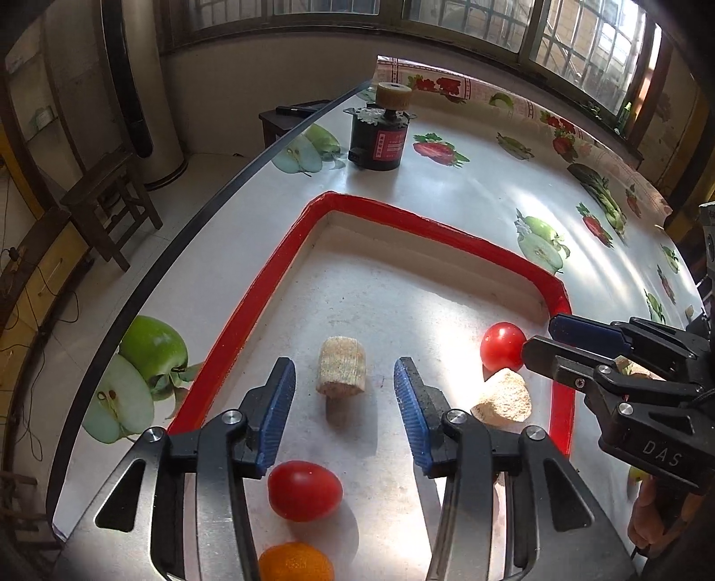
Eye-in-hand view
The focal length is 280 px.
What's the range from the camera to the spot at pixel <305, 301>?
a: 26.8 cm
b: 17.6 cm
b
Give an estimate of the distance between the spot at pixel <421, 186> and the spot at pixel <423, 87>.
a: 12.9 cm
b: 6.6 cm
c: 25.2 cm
c
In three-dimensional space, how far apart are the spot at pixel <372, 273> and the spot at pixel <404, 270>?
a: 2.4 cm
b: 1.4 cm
a
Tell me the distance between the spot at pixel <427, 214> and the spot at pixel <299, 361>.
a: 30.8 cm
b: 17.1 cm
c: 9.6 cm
b
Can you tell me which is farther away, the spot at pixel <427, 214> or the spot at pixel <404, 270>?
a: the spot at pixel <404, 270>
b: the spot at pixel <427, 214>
b
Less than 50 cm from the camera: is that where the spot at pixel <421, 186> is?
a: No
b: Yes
b
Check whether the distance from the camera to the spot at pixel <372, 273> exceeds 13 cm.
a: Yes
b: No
a
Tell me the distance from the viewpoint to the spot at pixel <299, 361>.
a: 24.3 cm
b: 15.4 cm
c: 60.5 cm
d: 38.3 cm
b
